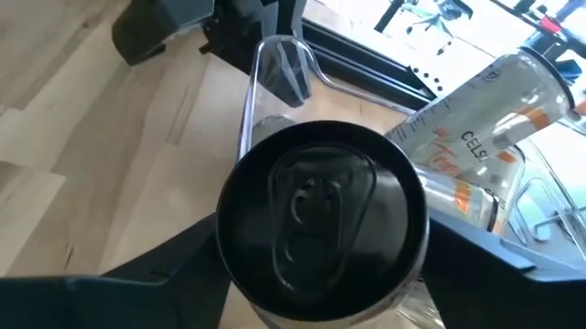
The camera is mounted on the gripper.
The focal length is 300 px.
how much do we shift the wrist sideways to center the fingers on the soda can @ x=322, y=219
=> Left by 4 mm
